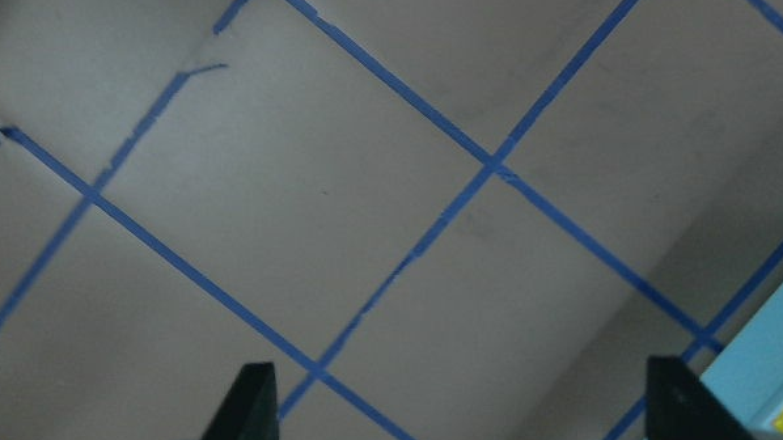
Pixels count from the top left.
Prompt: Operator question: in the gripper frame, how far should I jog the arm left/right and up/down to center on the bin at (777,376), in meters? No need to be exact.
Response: 0.26 meters to the right; 0.13 meters down

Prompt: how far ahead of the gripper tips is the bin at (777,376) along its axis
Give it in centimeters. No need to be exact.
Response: about 27 centimeters

